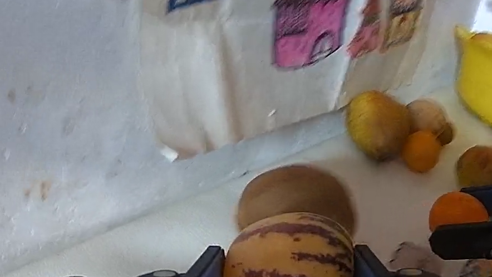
1. From the camera's angle, does the orange seen at (420, 152) head right if it's pushed at the yellow purple-striped melon?
A) no
B) yes
A)
2. Seen from in front of a backlit sign showing this photo, does the yellow purple-striped melon appear to the right or left of the orange seen at (420, 152)?
A) left
B) right
A)
